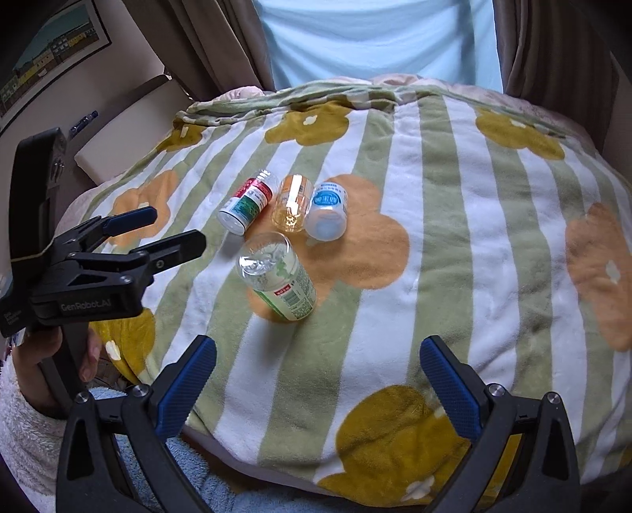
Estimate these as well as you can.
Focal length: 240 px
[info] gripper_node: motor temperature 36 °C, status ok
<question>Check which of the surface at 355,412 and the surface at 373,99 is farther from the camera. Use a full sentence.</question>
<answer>Comparing how far the surface at 355,412 and the surface at 373,99 are from the camera, the farther is the surface at 373,99.</answer>
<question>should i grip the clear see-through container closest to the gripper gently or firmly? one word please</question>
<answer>gently</answer>
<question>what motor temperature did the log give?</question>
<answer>36 °c</answer>
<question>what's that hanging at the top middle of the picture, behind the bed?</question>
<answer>it's a light blue sheet of fabric hanging between darker curtains.</answer>
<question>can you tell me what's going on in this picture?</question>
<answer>a hand-held gripper is pointed at a bed with a striped, flowery blanket and a few small containers lying on it.</answer>
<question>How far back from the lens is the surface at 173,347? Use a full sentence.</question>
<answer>Looking through the camera, the surface at 173,347 is about 33.3 centimetres away.</answer>
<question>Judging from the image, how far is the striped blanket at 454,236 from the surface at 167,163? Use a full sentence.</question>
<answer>The estimated distance from the surface at 167,163 to the striped blanket at 454,236 is 82.3 centimetres.</answer>
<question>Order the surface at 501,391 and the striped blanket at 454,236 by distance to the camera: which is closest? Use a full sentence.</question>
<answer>Looking at the surface at 501,391 and the striped blanket at 454,236, what sits nearer the lens is the surface at 501,391.</answer>
